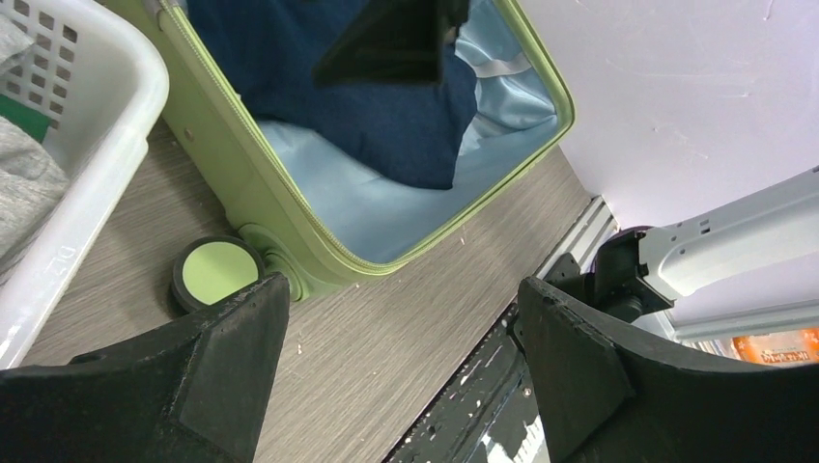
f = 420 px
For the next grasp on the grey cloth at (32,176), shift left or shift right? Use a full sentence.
Measured against the claw, the grey cloth at (32,176) lies left.
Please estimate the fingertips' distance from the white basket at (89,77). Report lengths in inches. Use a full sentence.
The separation between the fingertips and the white basket measures 9 inches.
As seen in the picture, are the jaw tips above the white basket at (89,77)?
No.
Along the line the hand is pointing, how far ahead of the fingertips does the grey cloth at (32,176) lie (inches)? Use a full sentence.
Depth-wise, along the approach, the grey cloth at (32,176) lies in front of the fingers by 3 inches.
